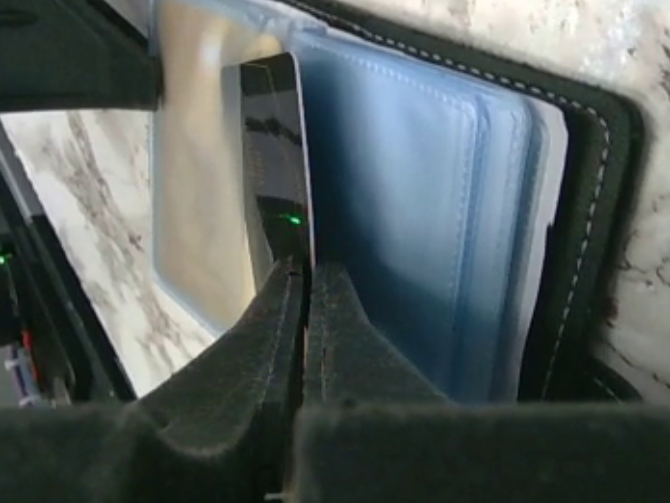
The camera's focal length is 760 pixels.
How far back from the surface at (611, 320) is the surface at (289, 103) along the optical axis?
Approx. 3.0 cm.
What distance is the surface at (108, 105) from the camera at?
Approx. 20.4 cm.
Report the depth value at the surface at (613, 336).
Approx. 11.7 cm.
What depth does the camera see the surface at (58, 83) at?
Approx. 19.9 cm.
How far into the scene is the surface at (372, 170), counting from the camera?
Approx. 14.0 cm.
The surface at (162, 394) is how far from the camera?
Approx. 8.5 cm.
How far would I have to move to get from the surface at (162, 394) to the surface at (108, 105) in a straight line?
Approx. 13.9 cm.
